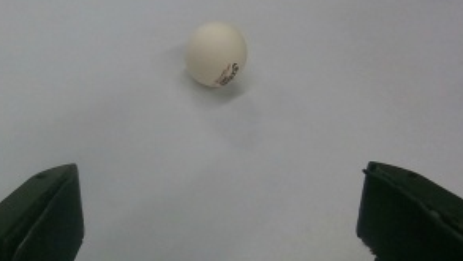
> Determine the physical width of the white ball at 215,59. Reply in plain English.
To grasp the white ball at 215,59, the gripper must open about 36 mm.
